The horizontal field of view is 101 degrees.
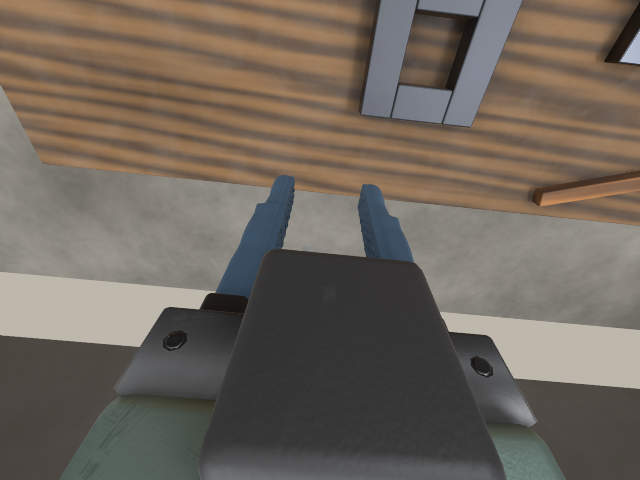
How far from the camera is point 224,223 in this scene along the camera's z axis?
4.392 ft

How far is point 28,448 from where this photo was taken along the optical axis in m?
1.490

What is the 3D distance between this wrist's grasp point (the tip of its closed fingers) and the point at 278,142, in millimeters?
218

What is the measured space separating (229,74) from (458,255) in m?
1.413

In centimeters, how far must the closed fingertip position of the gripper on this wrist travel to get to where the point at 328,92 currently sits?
20.8

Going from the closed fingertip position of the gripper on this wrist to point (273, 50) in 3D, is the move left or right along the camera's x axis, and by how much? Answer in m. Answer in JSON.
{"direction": "left", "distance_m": 0.056}

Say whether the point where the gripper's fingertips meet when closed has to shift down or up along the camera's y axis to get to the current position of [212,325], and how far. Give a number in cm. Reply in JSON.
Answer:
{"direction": "down", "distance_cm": 4.9}

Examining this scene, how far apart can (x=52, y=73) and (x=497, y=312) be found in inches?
81.51

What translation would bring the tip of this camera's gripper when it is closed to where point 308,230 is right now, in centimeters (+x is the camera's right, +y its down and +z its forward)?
(-6.3, -1.8, 118.1)

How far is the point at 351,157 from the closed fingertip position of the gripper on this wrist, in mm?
213

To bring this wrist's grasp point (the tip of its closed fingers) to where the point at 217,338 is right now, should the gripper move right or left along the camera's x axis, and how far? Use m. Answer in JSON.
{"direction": "left", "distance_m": 0.027}

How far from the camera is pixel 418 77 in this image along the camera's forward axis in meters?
0.303

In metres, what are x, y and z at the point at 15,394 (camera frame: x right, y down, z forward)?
(-1.942, 0.985, 1.694)

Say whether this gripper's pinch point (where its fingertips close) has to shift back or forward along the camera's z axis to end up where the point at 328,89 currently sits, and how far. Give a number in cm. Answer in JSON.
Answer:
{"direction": "forward", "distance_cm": 14.7}

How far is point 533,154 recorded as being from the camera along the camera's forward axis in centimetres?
34.9

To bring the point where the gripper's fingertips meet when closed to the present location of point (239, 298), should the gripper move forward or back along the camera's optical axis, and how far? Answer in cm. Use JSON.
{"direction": "back", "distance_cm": 8.9}

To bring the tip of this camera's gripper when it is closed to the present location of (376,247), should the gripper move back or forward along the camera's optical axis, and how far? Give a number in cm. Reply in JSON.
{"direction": "back", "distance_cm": 5.5}

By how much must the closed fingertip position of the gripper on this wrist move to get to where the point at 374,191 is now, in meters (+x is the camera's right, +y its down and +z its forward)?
(0.027, 0.002, -0.014)

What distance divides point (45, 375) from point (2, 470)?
0.525 metres

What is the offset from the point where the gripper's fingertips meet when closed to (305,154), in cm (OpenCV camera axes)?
(-2.4, -8.6, 19.3)
